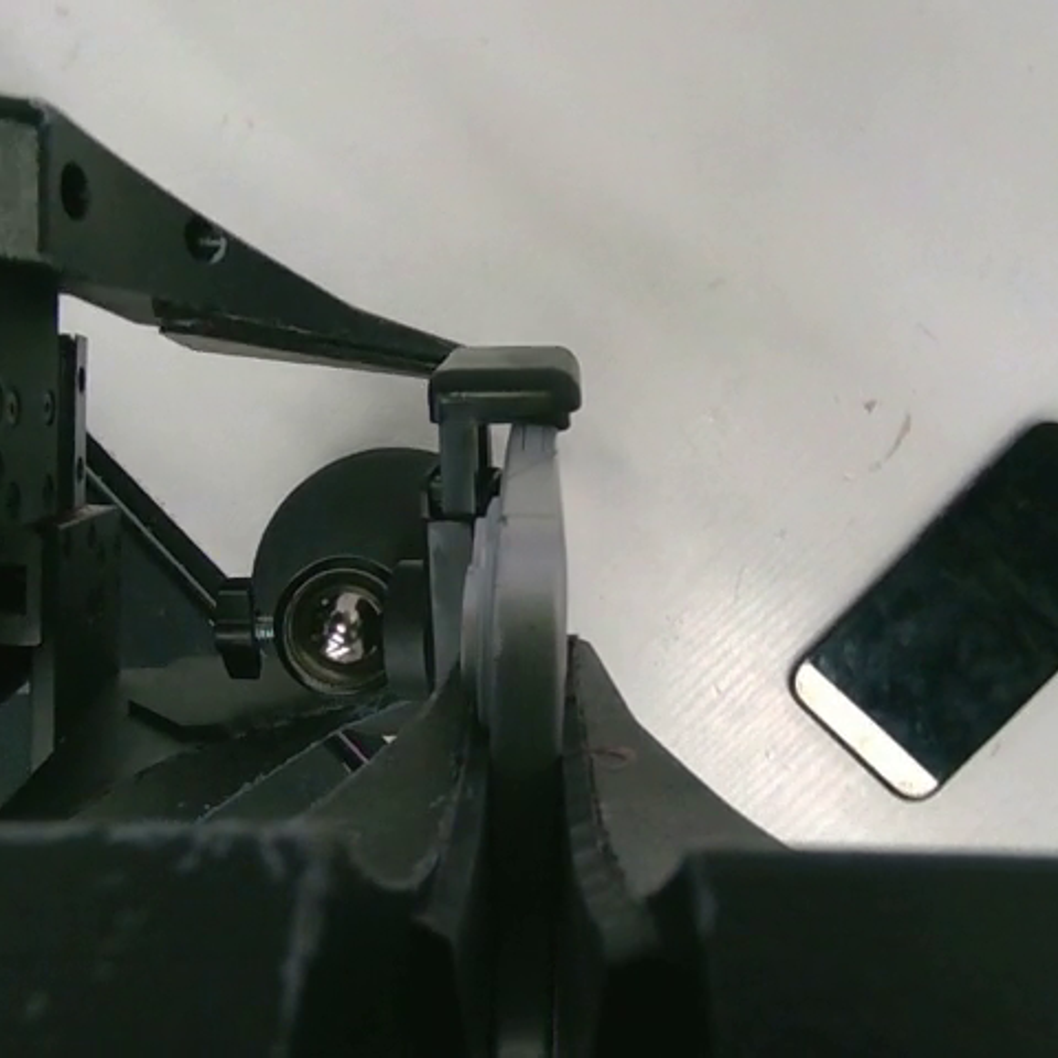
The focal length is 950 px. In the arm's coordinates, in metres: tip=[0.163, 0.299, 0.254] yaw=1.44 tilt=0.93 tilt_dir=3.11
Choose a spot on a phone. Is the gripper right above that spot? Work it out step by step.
Phone: pixel (1054, 538)
Going straight down, the gripper lands at: (593, 597)
Offset right in the picture ≈ 0.179 m
Offset up in the picture ≈ 0.021 m
Picture right, in the arm's axes = (cos(yaw), sin(yaw)) = (cos(1.44), sin(1.44)) = (0.130, 0.991)
Picture up, in the arm's axes = (-sin(yaw), cos(yaw)) = (-0.991, 0.130)
Move = offset right × picture right + offset up × picture up = 0.179 × (0.130, 0.991) + 0.021 × (-0.991, 0.130) = (0.002, 0.180) m
Goal = tip + move = (0.163, 0.299) + (0.002, 0.180) = (0.165, 0.479) m
Length of the move = √(0.002² + 0.180²) = 0.180 m
Lined up (within 0.02 m)? 0.180 ≥ 0.02, so no
